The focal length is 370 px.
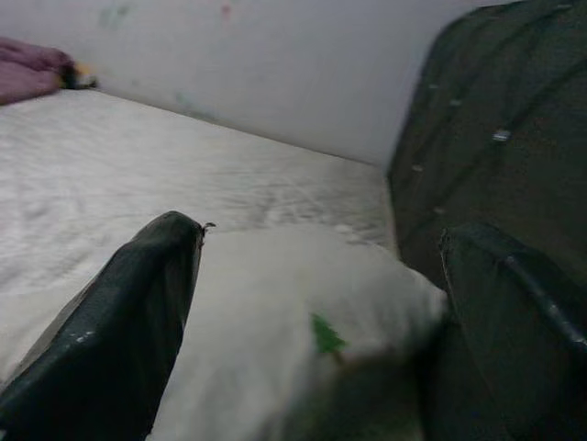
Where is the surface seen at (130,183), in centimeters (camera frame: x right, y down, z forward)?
(-38.5, -7.5, 89.2)

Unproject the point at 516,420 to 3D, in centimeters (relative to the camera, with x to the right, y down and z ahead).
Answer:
(4.4, 4.0, 7.3)

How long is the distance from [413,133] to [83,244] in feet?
2.847

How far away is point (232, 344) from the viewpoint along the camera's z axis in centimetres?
34.7

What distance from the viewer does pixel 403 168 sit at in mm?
1060

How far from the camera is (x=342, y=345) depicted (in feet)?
1.274

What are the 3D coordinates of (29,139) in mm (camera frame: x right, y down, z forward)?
(-688, -198, 983)

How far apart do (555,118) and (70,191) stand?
0.869 metres

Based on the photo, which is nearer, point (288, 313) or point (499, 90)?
point (288, 313)

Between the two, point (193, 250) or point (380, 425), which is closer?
point (193, 250)

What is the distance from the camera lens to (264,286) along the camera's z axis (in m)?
0.418

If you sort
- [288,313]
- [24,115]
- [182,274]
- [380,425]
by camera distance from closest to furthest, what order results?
[182,274]
[288,313]
[380,425]
[24,115]

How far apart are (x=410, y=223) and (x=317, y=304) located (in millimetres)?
479

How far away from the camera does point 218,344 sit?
34.4 cm

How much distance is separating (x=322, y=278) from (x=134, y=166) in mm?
710

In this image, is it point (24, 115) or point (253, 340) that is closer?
point (253, 340)

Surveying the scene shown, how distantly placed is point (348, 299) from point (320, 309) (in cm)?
4.3

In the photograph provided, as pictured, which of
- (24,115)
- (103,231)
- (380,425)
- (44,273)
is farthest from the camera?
(24,115)

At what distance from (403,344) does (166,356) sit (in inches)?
16.43

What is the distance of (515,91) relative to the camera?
50.5 cm

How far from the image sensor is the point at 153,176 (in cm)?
94.1

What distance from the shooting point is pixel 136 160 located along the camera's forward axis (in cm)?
100.3

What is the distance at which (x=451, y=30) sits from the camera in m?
0.948
